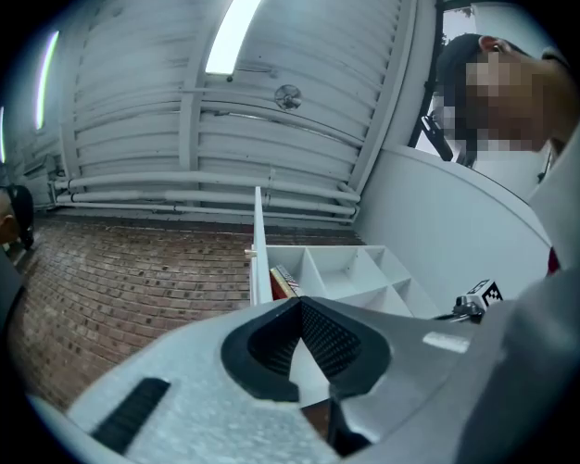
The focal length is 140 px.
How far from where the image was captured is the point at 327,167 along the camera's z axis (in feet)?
5.041

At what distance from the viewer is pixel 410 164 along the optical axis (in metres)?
0.983

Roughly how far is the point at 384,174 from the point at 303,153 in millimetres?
935

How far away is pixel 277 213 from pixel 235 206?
0.397 meters

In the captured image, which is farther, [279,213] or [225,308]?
[279,213]

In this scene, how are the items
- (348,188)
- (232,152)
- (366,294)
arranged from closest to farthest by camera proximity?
(366,294) < (232,152) < (348,188)

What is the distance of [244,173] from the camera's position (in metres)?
1.384

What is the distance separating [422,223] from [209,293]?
5.456 ft

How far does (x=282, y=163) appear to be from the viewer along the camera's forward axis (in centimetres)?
140.4

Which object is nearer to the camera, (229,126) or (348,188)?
(229,126)

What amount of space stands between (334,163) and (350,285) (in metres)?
1.365

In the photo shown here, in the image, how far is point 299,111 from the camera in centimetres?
110.4

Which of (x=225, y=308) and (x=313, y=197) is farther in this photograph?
(x=313, y=197)

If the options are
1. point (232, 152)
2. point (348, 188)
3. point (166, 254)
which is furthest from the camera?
point (348, 188)

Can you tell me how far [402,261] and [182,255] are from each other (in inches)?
72.69

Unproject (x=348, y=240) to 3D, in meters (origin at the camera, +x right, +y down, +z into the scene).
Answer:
(0.671, 0.097, 1.515)

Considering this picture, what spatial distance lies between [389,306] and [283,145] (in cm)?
159.5

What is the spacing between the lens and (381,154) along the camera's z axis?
4.283 feet

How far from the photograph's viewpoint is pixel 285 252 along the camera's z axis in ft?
2.476

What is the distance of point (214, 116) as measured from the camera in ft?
3.202

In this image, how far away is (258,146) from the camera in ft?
4.119

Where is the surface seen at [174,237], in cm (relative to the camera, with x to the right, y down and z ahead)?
(-94.8, 4.8, 96.5)

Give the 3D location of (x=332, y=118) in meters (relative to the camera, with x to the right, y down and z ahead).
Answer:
(0.436, -1.203, 1.186)
